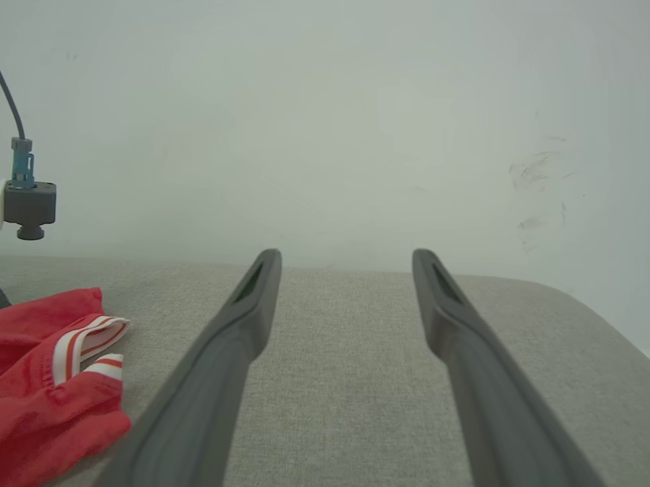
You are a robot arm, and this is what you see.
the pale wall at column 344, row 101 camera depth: 0.501 m
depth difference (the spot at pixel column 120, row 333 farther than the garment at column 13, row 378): 0.075 m
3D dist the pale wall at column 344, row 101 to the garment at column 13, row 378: 0.479 m
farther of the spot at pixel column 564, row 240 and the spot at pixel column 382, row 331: the spot at pixel column 564, row 240
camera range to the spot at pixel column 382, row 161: 0.534 m
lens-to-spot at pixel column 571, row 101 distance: 0.488 m
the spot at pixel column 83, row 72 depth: 0.500 m
